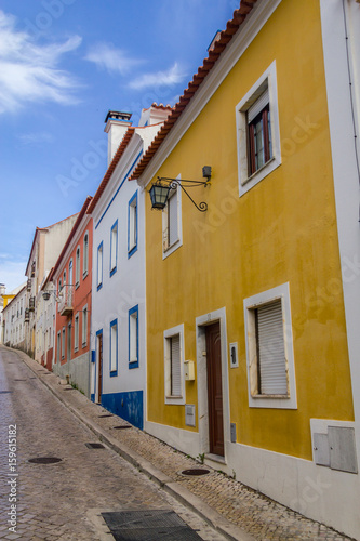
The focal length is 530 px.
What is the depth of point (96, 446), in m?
10.801
